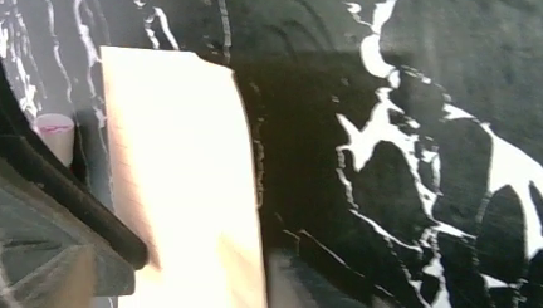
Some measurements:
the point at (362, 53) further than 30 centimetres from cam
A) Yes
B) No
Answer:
B
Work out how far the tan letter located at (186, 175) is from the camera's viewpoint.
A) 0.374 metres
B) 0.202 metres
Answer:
B
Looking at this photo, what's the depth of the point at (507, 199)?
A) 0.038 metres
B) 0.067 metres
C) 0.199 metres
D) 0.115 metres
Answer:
D
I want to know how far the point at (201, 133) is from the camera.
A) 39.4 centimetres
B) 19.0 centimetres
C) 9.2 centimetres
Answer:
B
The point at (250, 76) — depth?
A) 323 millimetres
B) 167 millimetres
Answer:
B
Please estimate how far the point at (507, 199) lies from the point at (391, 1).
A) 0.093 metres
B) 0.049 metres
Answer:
B
